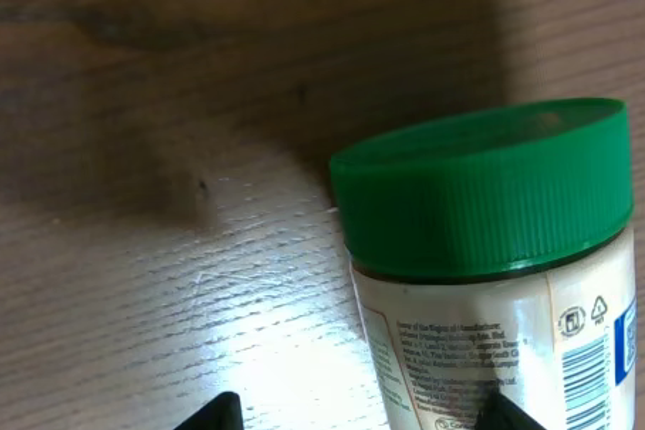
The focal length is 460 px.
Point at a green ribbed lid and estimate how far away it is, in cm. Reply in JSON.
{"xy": [485, 192], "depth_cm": 8.3}
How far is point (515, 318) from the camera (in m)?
0.089
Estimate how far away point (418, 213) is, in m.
0.087
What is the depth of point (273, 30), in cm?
12.0
